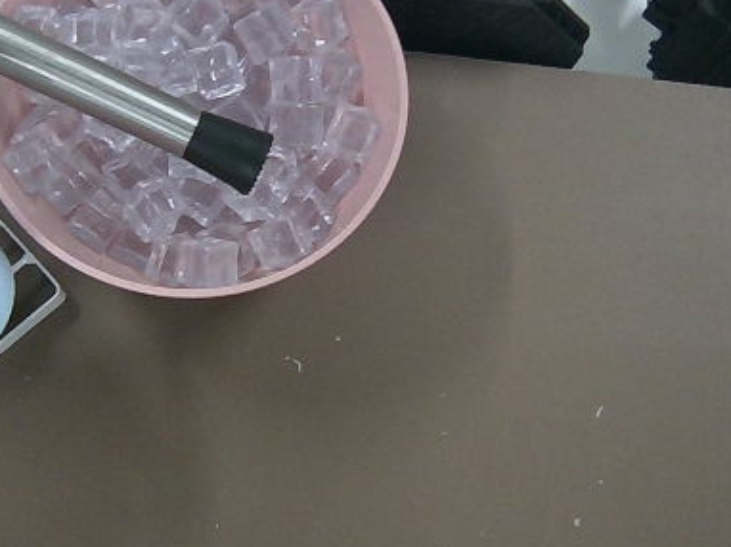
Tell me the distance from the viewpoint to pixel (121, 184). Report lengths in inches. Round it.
about 17 in
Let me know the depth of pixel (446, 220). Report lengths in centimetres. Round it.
about 50 cm
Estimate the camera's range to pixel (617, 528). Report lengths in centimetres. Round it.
about 47 cm
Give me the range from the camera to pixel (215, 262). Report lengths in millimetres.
about 418 mm
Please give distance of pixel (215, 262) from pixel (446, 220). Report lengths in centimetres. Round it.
about 14 cm
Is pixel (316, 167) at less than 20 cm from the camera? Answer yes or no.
no
